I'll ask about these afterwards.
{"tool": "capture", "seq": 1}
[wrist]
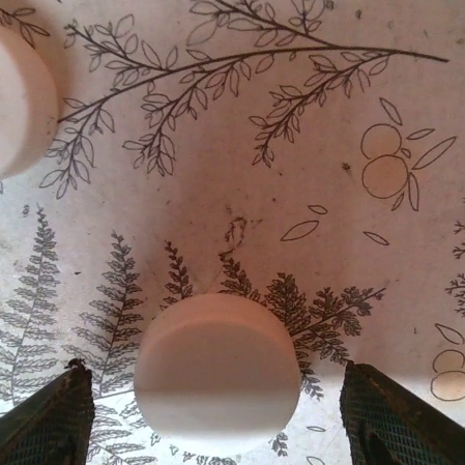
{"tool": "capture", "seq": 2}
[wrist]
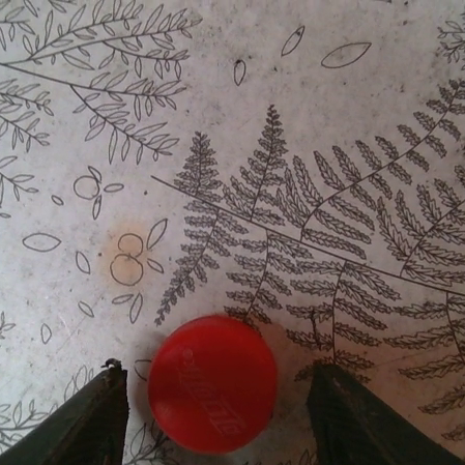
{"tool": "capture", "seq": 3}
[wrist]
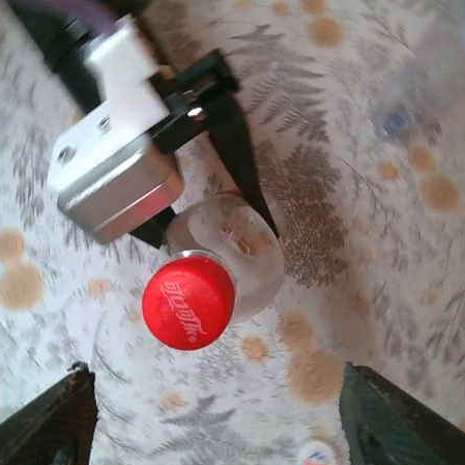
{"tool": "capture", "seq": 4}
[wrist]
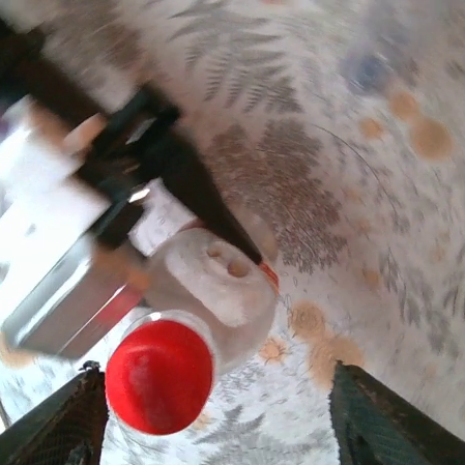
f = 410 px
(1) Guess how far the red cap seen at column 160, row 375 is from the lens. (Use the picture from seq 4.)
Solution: ~10.8 cm
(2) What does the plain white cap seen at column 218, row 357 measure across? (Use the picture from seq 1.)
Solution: ~3.9 cm
